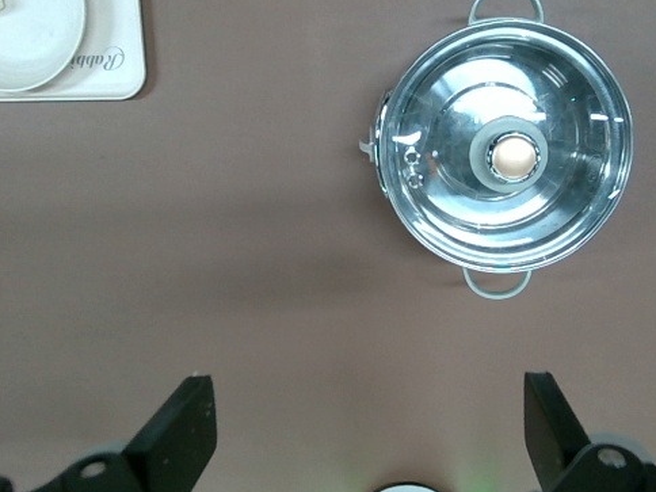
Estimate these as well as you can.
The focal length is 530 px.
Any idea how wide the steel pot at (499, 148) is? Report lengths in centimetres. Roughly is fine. about 24 centimetres
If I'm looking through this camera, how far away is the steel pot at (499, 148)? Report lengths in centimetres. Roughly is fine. about 45 centimetres
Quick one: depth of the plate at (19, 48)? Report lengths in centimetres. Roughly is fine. about 62 centimetres
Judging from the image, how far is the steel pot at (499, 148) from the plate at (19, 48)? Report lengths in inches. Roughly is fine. about 23 inches
